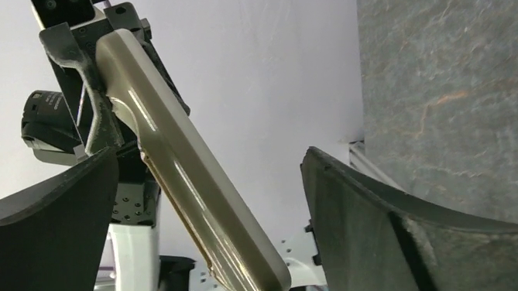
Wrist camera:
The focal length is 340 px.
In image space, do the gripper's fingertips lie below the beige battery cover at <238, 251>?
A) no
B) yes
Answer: A)
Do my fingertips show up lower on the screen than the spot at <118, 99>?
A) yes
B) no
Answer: A)
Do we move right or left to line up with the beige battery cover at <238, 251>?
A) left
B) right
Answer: B)
